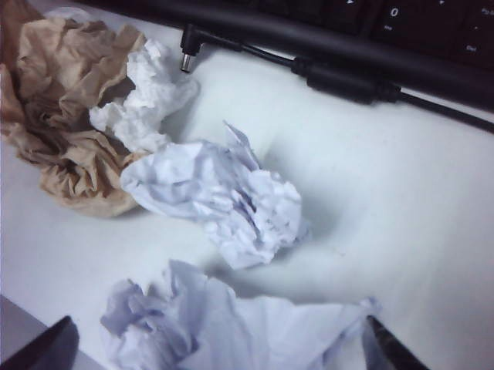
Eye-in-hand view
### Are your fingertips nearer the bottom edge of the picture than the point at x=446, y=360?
No.

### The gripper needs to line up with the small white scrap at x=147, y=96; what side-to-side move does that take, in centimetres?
Just about 5.0 centimetres left.

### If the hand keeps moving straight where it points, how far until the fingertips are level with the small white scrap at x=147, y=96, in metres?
0.124 metres more.

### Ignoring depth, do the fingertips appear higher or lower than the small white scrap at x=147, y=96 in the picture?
In the picture, the fingertips appear lower than the small white scrap at x=147, y=96.

